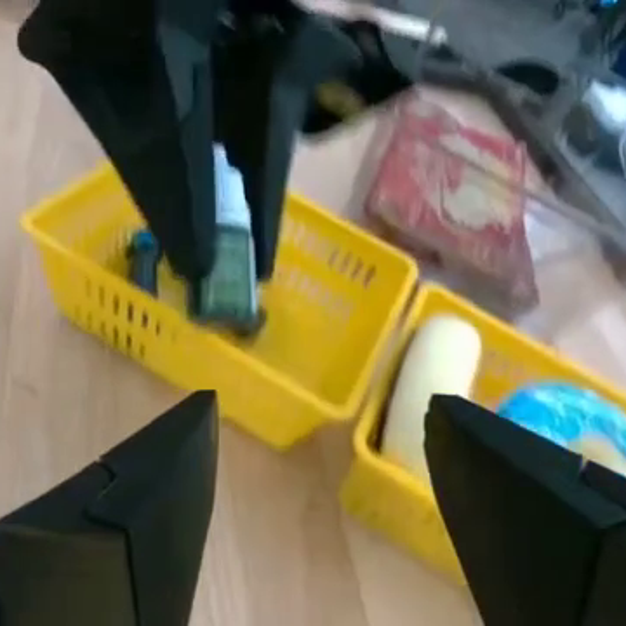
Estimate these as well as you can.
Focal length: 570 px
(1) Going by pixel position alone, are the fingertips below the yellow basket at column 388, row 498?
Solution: No
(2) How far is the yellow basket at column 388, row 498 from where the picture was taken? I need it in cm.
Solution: Approx. 21.4 centimeters
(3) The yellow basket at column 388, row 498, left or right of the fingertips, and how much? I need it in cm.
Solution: Right by 3.6 centimeters
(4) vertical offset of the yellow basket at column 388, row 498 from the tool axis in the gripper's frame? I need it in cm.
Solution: Down by 8.4 centimeters
